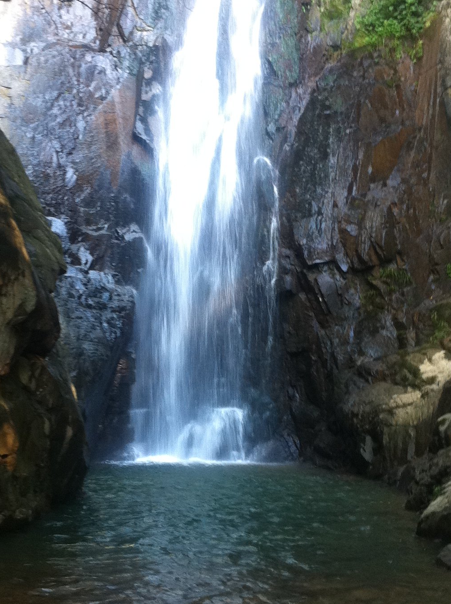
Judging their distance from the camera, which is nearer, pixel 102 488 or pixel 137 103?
pixel 102 488

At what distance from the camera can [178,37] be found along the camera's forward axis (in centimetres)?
2645

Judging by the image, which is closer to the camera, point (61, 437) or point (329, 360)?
point (61, 437)

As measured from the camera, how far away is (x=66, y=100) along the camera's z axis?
24.5 metres

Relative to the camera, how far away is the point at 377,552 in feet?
31.2

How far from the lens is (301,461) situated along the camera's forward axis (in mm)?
20319

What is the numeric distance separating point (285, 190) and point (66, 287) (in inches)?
249

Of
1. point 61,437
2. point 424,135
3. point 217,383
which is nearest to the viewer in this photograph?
point 61,437

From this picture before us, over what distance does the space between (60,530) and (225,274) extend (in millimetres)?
13595

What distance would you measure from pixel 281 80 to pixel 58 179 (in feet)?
23.3

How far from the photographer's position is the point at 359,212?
19505 millimetres

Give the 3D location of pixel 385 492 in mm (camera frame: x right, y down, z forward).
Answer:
(2796, 3326, 14555)

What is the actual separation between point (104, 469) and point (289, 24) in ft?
45.4

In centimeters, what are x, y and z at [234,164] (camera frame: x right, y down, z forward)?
(26, -415, 2468)

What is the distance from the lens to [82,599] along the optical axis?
738cm

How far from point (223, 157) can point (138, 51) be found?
14.0 feet

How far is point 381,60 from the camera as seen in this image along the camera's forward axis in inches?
791

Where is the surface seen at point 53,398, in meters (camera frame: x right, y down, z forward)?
(-2.66, 1.49, 12.76)

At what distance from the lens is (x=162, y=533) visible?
10.4 meters

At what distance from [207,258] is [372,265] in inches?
246

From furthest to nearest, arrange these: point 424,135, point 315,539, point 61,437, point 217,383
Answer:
1. point 217,383
2. point 424,135
3. point 61,437
4. point 315,539

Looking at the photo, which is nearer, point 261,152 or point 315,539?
point 315,539

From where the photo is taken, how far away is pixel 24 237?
46.0 ft
